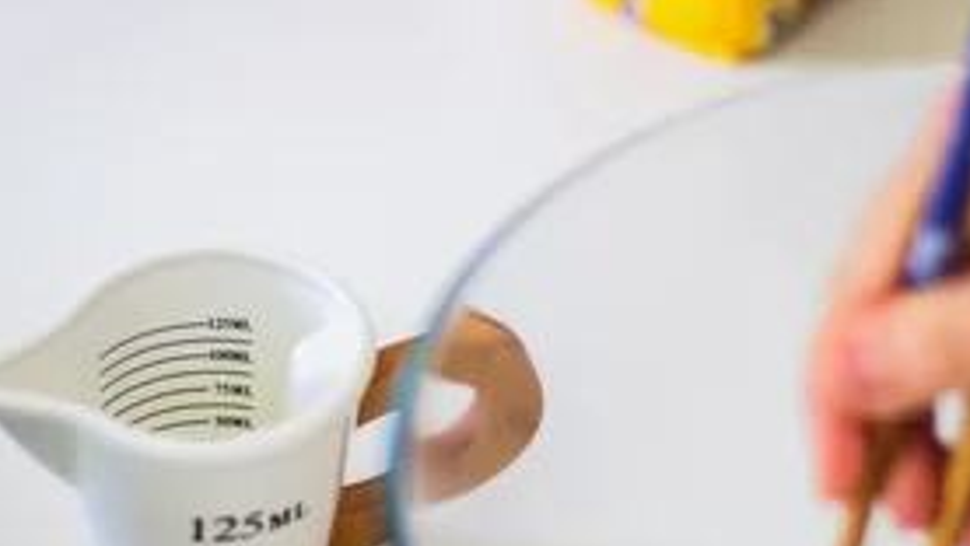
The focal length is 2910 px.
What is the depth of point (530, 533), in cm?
60.1
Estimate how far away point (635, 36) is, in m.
0.774
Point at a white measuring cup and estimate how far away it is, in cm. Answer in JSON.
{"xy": [236, 439], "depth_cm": 54.9}
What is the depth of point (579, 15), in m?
0.780
